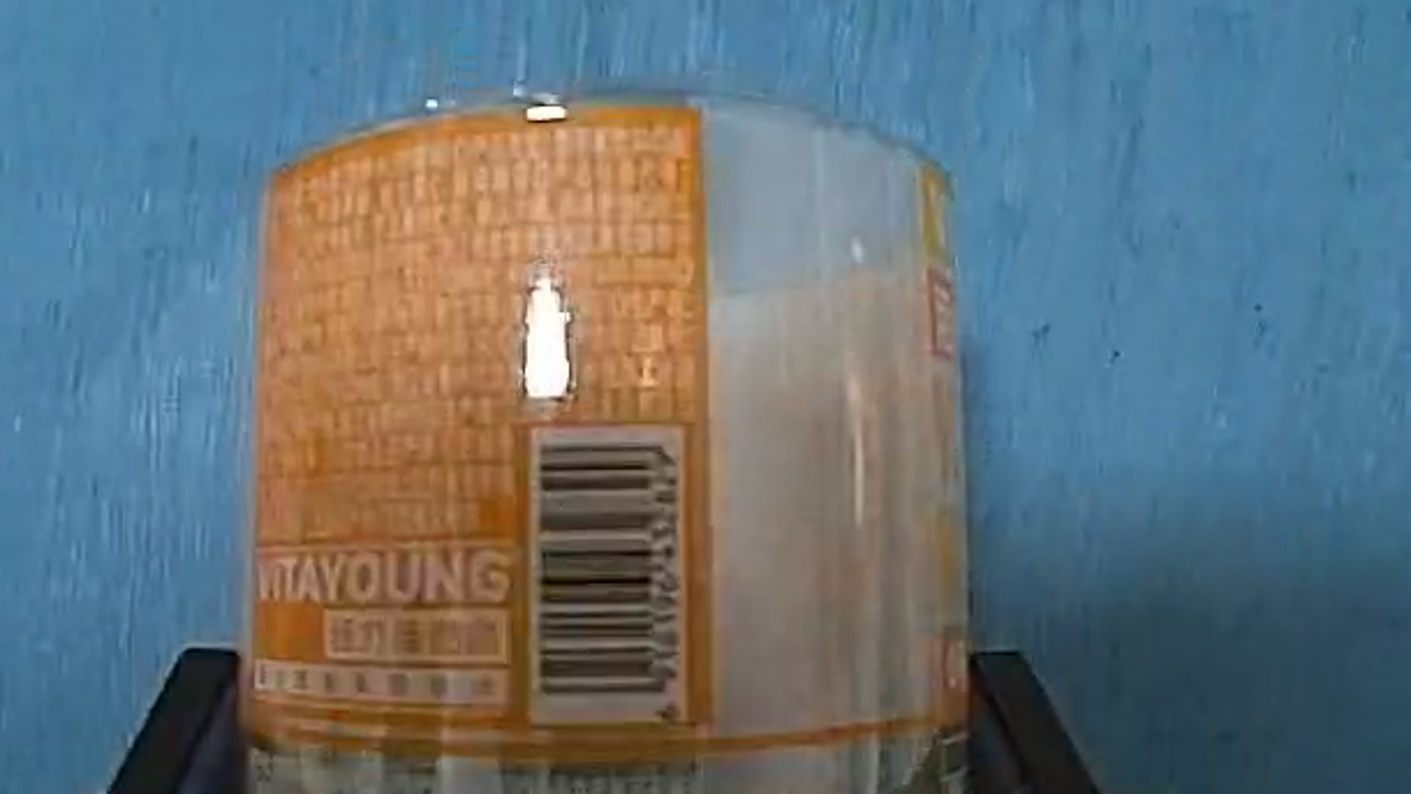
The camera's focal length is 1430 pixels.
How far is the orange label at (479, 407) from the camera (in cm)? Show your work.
Physical span ≈ 4.1 cm
Edge pixels: (477, 748), (481, 117)
Apparent span = sqrt((481 - 477)^2 + (748 - 117)^2) = 631 px
Distance from the camera = focal length * physical span / apparent span = 1430 * 4.1 / 631 = 9.3 cm
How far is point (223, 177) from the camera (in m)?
0.171
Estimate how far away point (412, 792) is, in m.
0.089
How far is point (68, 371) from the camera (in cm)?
16.8
